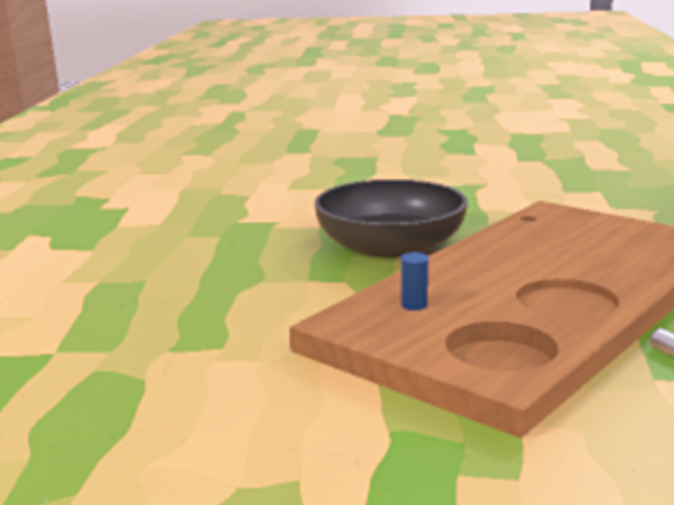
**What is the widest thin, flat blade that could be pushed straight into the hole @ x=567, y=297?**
0.043 metres

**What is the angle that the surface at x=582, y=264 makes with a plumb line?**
90°

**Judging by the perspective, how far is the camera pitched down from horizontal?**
21°

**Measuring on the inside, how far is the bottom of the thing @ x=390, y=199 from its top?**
0.018 metres

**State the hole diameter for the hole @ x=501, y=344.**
0.044 metres

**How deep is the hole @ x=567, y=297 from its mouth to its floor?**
0.005 metres

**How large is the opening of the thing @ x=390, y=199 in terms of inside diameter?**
0.078 metres

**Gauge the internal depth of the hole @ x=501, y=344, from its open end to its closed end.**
0.009 metres

